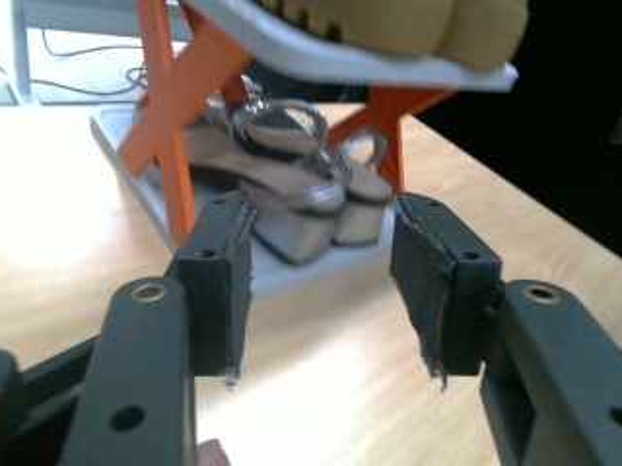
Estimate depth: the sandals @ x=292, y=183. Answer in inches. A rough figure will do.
12 in.
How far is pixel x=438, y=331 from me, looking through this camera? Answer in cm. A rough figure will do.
8 cm.
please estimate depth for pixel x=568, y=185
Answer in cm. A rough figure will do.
114 cm.
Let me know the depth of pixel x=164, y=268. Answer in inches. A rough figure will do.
11 in.
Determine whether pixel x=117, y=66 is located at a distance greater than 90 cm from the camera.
Yep.
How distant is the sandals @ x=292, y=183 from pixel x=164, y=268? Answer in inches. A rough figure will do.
4 in.
